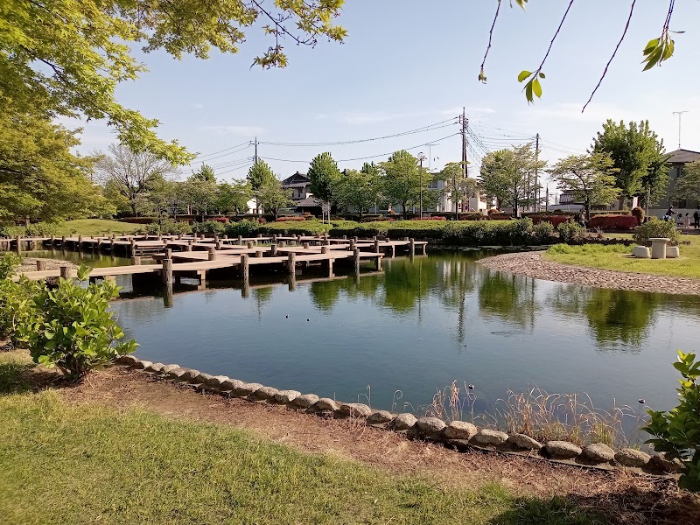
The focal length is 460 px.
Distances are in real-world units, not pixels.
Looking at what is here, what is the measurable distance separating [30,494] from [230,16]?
6015 mm

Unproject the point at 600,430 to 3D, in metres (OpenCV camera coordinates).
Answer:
(3.10, 2.07, 5.73)

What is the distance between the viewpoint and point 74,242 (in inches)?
1464

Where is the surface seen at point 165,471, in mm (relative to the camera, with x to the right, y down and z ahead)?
(-1701, 1927, 4281)

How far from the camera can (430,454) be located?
495 centimetres

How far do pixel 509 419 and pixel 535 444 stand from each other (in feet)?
4.18

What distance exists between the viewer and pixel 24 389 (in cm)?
636

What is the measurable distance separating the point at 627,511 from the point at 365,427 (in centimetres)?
278

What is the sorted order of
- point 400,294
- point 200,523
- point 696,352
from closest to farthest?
point 200,523
point 696,352
point 400,294

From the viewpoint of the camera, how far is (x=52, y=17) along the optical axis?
6.42 m

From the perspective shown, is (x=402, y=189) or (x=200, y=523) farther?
(x=402, y=189)

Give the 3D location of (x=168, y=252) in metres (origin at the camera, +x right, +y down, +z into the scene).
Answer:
(-7.87, -0.44, 20.09)

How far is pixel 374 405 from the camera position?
7309 mm

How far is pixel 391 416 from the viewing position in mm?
5719

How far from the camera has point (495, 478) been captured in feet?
14.5

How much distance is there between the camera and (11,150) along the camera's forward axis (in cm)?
1528

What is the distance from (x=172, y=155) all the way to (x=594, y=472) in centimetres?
793

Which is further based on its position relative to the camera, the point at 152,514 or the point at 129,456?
the point at 129,456

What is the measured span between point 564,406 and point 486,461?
10.0 feet

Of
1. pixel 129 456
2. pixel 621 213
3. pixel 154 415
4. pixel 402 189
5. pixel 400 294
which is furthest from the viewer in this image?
pixel 402 189

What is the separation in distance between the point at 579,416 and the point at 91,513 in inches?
240

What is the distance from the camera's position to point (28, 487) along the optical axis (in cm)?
391
